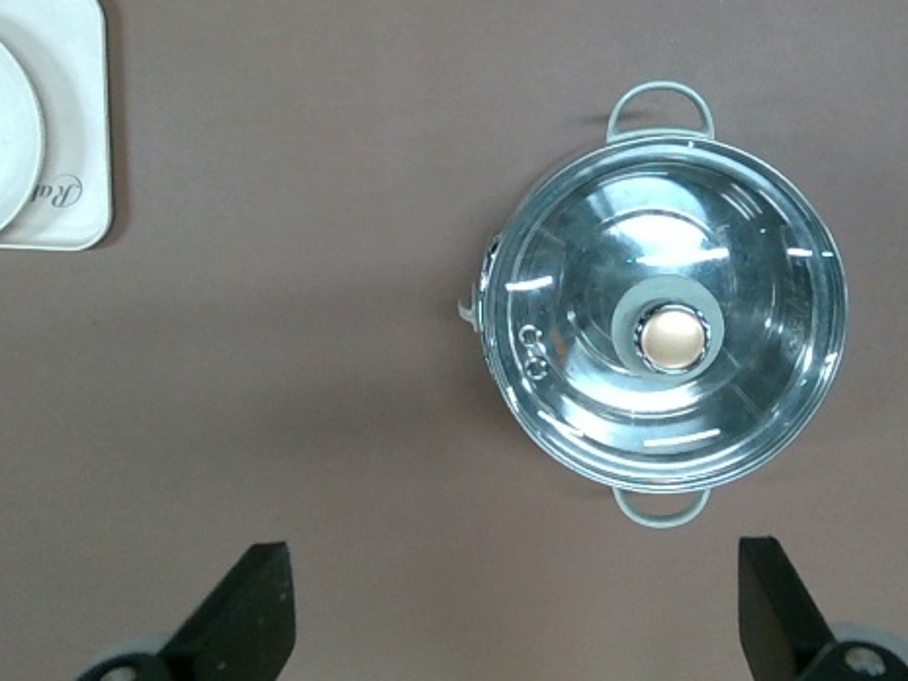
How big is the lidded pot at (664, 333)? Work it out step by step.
Actual size ≈ 25.3 cm
Edges: (535, 186), (793, 440)
Size in pixels = √((793 − 535)² + (440 − 186)²) = 362 px
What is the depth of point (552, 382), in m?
0.56
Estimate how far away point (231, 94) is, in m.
0.62
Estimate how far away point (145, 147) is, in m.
0.62
